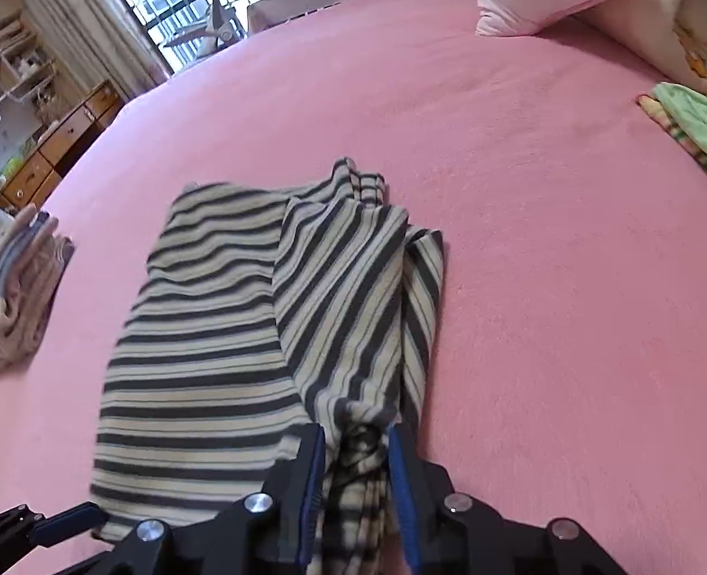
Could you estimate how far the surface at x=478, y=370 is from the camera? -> 18.1 centimetres
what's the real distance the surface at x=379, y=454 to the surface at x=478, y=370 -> 7.2 centimetres
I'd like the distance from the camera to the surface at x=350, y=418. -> 15.1 centimetres
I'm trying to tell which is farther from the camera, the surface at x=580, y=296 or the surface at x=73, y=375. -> the surface at x=73, y=375
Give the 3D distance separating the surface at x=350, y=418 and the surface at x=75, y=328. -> 38.0 centimetres
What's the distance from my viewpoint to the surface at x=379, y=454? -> 14.6 centimetres
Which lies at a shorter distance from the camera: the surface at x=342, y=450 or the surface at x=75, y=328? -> the surface at x=342, y=450
